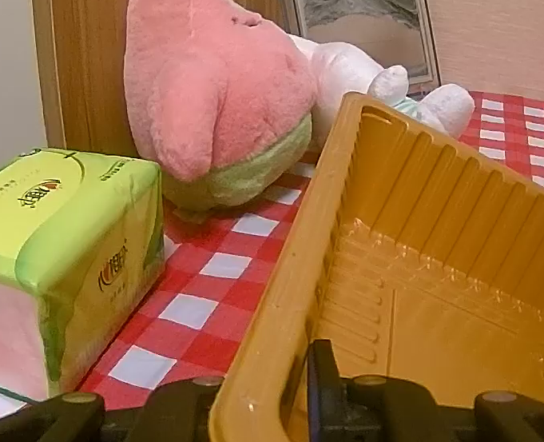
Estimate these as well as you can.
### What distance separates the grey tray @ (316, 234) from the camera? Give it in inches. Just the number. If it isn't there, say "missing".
missing

### Locate the yellow tray with one point. If it isn't there, say "missing".
(477, 254)

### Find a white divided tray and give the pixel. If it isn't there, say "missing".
missing

